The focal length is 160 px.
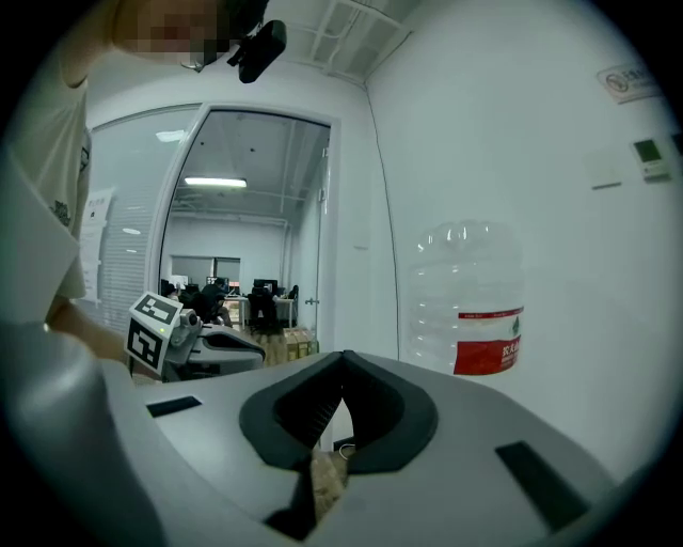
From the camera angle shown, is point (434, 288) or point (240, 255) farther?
point (240, 255)

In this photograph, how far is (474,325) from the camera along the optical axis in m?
0.192

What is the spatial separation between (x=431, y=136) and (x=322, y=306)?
3.155 ft

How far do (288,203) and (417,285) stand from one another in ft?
13.688

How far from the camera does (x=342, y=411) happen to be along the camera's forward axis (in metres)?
0.838

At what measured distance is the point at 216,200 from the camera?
10.573 feet

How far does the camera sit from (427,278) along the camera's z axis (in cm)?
29.4

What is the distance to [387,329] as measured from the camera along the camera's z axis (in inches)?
29.37

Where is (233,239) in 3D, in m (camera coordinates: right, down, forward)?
(-2.868, -0.848, 3.719)

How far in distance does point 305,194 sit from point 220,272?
9.772 ft

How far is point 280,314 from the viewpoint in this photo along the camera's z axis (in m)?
3.918

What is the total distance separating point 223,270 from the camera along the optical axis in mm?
3666

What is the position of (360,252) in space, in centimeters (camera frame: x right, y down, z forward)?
(10.4, -11.3, 93.0)

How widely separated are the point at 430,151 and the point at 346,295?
810mm

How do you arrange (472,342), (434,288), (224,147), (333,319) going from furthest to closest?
(224,147) > (333,319) > (434,288) > (472,342)

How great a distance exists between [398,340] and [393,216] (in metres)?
0.592

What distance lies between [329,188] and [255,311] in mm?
3144

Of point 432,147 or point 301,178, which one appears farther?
point 301,178

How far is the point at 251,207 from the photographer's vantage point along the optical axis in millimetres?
3723

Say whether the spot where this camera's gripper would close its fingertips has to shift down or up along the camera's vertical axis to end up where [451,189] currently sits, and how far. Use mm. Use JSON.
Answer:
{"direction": "up", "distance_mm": 344}

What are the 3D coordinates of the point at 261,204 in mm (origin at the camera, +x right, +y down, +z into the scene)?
(-2040, -1716, 3669)

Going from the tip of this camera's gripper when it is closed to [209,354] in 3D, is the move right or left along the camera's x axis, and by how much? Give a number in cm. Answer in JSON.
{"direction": "left", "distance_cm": 16.7}

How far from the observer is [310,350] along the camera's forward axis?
1.877 metres

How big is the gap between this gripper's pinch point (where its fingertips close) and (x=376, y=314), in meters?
0.782

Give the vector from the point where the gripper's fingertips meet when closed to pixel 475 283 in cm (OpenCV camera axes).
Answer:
(21.8, -3.5, 10.6)

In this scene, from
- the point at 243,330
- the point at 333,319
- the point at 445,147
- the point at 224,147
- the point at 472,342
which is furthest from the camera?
the point at 243,330

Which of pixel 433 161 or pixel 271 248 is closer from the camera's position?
pixel 433 161
